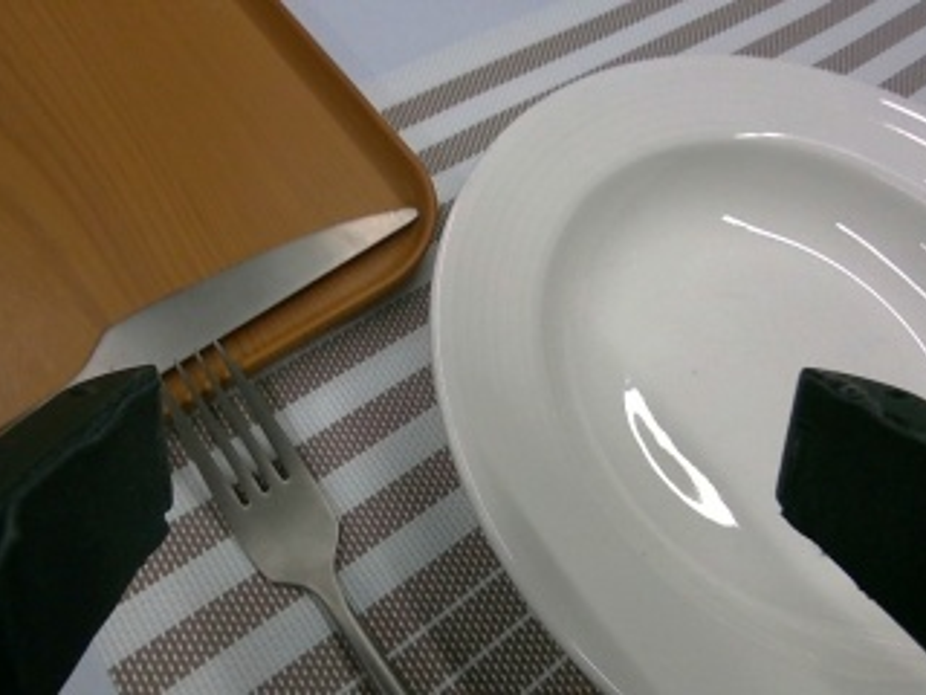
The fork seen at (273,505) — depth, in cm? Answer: Roughly 15.9 cm.
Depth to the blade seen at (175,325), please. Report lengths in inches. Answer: 6.8 in, roughly.
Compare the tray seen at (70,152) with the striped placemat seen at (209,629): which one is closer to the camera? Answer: The nearer one is the striped placemat.
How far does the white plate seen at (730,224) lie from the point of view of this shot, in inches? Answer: About 8.1 in.
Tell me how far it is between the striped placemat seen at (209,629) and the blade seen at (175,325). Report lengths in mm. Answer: Around 79 mm.
